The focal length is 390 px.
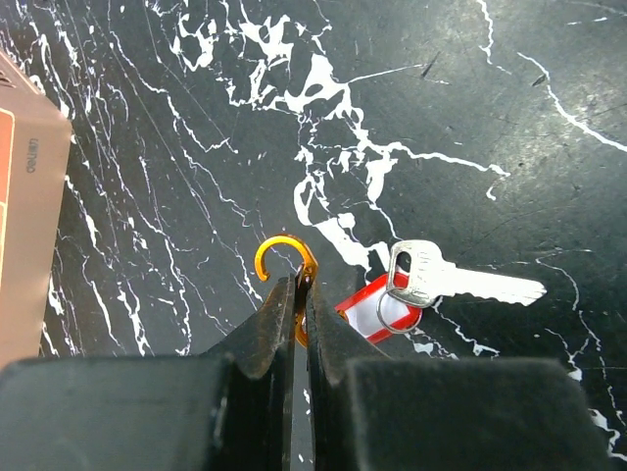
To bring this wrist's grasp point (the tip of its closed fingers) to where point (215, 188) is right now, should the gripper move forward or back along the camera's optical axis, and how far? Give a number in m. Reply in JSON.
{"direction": "forward", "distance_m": 0.066}

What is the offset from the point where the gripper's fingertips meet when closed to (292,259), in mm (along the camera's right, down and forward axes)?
(-5, -9, 36)

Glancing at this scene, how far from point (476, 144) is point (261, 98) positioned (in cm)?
10.6

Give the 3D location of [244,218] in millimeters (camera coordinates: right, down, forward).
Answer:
(-33, -10, 203)

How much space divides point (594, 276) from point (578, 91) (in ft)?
0.178

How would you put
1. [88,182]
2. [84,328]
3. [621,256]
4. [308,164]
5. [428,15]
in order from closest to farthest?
1. [621,256]
2. [428,15]
3. [308,164]
4. [88,182]
5. [84,328]

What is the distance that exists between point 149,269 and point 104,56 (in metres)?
0.163

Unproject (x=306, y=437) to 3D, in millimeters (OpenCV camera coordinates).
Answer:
(0, 99, 190)

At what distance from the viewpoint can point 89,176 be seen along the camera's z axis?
314 mm

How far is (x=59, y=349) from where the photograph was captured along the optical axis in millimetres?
393

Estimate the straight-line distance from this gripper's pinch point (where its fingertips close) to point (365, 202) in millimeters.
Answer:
43

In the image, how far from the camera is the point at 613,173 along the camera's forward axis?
107 millimetres

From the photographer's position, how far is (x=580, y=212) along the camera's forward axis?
113 millimetres

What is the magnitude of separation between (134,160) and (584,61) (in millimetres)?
255

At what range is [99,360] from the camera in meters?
0.033

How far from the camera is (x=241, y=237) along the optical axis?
20.5 cm

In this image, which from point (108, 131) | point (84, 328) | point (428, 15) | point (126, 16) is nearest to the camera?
point (428, 15)

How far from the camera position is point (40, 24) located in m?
0.353

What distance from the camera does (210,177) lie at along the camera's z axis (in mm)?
218

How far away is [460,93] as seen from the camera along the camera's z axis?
0.131 m

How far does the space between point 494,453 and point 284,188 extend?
6.37 inches

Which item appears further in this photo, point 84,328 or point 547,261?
point 84,328

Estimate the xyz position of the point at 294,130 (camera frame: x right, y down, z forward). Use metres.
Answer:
(-0.006, -0.049, 0.177)

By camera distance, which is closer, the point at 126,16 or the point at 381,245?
the point at 381,245

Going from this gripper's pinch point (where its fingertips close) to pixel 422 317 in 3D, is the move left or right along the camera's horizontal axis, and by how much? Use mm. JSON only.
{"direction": "right", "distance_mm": 46}

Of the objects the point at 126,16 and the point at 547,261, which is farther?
the point at 126,16

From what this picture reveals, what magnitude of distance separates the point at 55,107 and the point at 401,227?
345 millimetres
